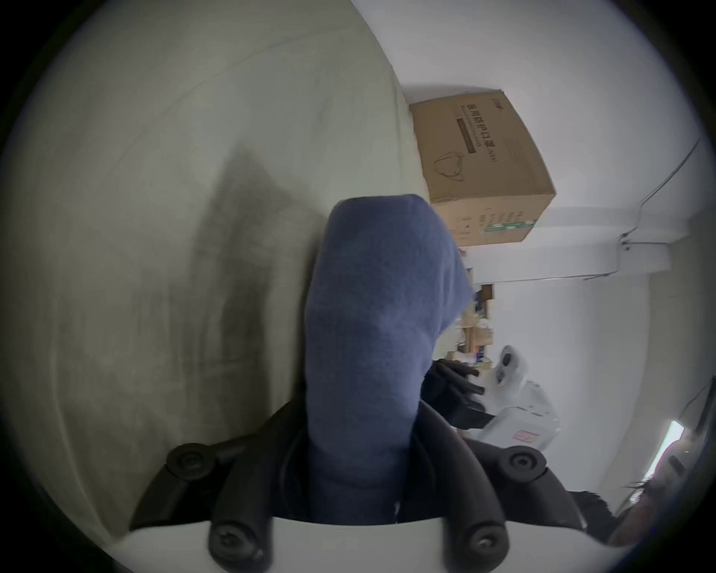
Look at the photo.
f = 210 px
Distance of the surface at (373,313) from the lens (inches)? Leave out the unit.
2.5
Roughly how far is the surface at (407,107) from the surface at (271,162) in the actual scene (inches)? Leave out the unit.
37.8
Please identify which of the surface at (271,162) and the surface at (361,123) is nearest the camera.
surface at (271,162)
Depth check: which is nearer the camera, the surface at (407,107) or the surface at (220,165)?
surface at (220,165)
